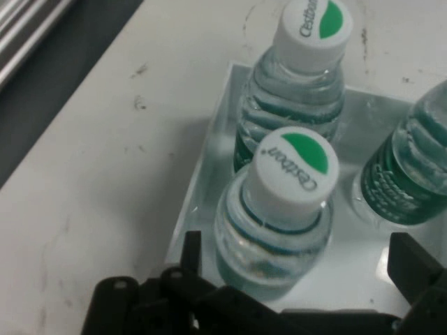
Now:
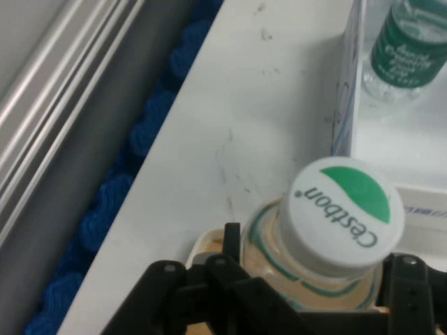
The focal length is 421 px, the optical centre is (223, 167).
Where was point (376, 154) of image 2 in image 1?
hidden
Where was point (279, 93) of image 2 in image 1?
[138, 178]
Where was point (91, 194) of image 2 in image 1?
out of view
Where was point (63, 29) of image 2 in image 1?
out of view
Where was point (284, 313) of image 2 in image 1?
on the gripper
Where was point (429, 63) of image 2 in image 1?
hidden
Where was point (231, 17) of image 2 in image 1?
[105, 77]
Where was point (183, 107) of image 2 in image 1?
[21, 183]
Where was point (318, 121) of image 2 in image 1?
[175, 217]
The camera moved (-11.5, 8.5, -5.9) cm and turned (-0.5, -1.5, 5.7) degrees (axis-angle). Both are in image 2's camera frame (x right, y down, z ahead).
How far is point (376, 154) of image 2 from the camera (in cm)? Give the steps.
In image 1: hidden, so can't triangulate
Depth ≈ 37.9 cm
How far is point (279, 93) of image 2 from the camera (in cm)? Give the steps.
In image 1: (138, 178)
Lens distortion: small
Without the rotation = (138, 178) rotated by (0.5, 1.5, -5.7) degrees = (151, 182)
Shift in x = 151 − 279 = -128 px
Pixels from centre = 151 − 223 = -72 px
Depth = (focal length × move right − pixels from centre × move ahead) ÷ shift = (421 × (-11.5) − (-72) × (-5.9)) ÷ (-128) = (-4841.5 − 424.8) ÷ (-128) = -5266.3 ÷ (-128) = 41.1 cm
